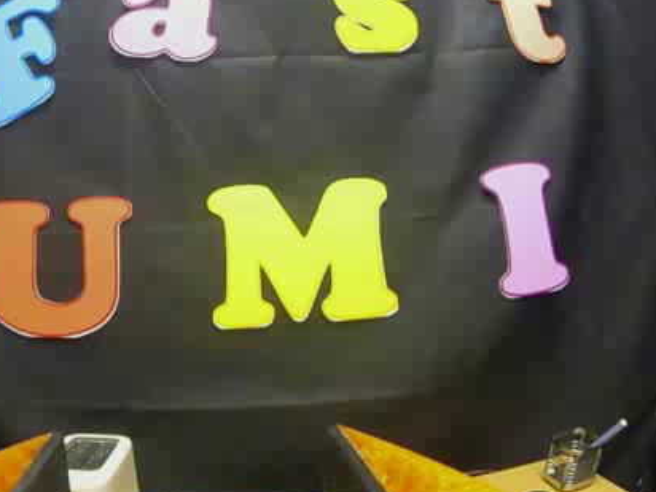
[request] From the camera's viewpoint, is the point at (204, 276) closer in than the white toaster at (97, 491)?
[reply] nope
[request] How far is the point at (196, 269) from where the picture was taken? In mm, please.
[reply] about 912 mm
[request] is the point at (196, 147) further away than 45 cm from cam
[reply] yep
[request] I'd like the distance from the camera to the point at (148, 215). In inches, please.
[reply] about 35.6 in
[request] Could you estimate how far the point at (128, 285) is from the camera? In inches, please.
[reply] about 34.8 in
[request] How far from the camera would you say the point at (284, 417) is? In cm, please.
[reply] about 91.1 cm
